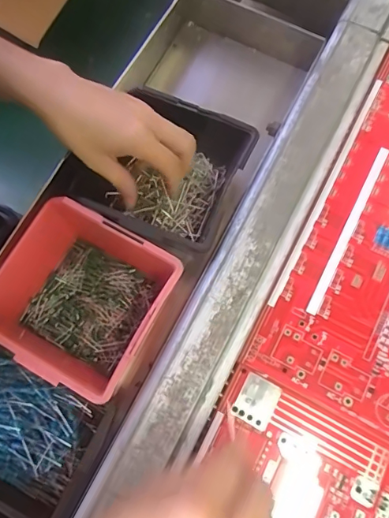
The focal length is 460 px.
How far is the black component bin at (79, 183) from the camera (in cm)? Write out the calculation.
Endpoints: (53, 176), (211, 243)
Actual size ≈ 15.2 cm
Size in pixels = √((211 − 53)² + (243 − 176)²) = 172 px
Depth = focal length × actual size ÷ size in pixels = 460 × 15.2 ÷ 172 = 40.7 cm
